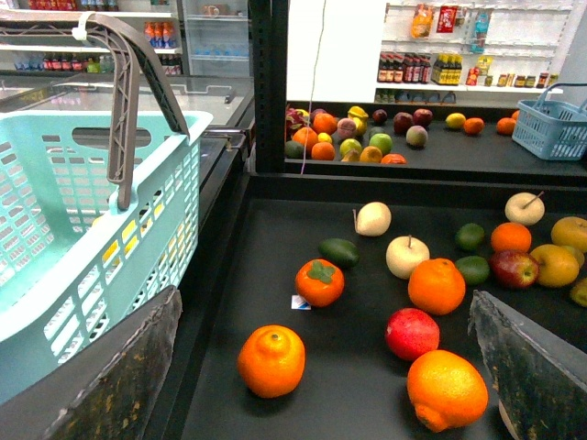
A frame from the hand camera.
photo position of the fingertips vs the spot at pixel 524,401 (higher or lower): Higher.
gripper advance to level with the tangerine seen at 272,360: 23.8 centimeters.
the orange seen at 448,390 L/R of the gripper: Right.
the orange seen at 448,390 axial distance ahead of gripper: 19.8 centimeters.
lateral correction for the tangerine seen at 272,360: Left.
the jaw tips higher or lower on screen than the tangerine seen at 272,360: Higher.
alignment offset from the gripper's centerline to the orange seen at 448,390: 17.8 centimeters to the right; 32.0 centimeters down.
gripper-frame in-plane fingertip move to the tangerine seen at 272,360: 3.4 centimeters to the left; 31.4 centimeters down.
